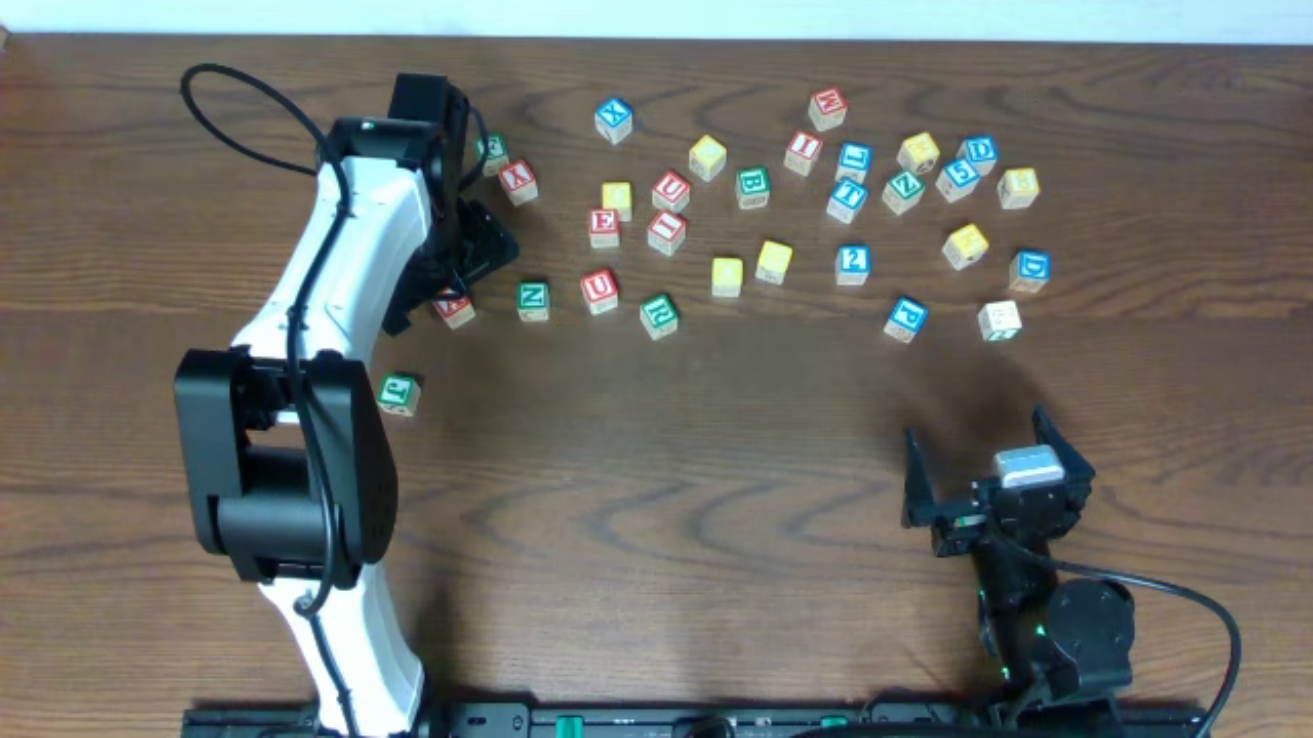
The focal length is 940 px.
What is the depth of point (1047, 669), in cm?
63.0
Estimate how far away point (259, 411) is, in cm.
51.8
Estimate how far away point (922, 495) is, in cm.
71.1
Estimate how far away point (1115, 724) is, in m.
0.635
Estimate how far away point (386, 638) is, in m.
0.636
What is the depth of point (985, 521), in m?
0.695
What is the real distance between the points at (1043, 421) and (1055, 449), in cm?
2.8
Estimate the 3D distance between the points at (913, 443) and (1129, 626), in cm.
21.0
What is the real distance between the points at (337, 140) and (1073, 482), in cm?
58.6
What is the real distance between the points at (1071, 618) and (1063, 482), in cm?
15.1
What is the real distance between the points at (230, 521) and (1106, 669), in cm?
52.4
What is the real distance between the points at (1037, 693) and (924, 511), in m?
0.145
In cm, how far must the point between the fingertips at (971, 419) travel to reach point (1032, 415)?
4.8
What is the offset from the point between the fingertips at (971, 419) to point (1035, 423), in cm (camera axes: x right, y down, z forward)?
4.8, 0.3, -1.0
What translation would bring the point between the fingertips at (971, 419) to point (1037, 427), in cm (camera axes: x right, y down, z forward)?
5.0, 0.6, -0.9
